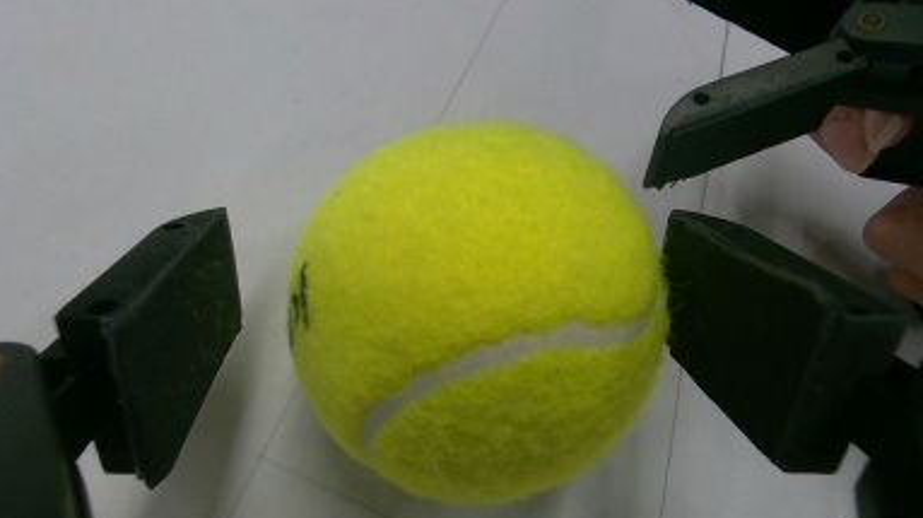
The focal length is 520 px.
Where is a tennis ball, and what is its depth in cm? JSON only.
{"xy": [480, 312], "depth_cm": 6.6}
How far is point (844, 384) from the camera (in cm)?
6.7
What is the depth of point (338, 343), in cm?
7.3
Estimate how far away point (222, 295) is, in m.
0.09
